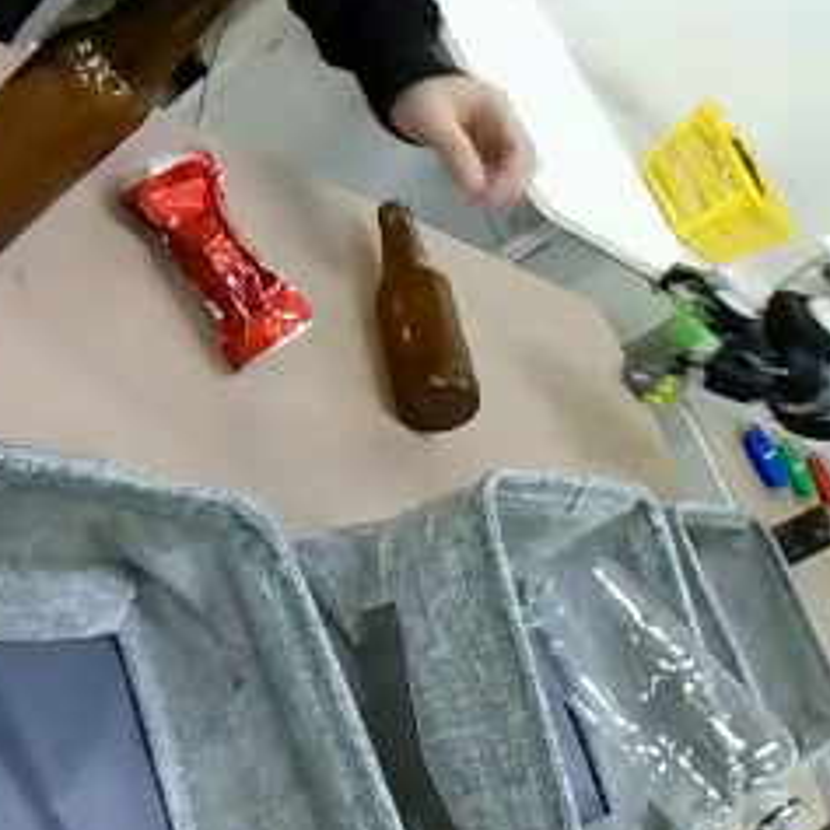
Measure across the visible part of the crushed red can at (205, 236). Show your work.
Real size ≈ 11.7 cm
Edge pixels: (157, 163), (276, 345)
Size in pixels = √((276 − 157)² + (345 − 163)²) = 217 px
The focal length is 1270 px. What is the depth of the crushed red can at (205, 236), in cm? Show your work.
Depth = focal length × real size / size in pixels = 1270 × 11.7 / 217 = 68.5 cm
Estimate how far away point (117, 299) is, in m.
0.625
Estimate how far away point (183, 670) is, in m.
0.511
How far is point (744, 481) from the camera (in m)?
2.258
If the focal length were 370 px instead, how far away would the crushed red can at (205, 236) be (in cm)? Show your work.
Depth = focal length × real size / size in pixels = 370 × 11.7 / 217 = 19.9 cm
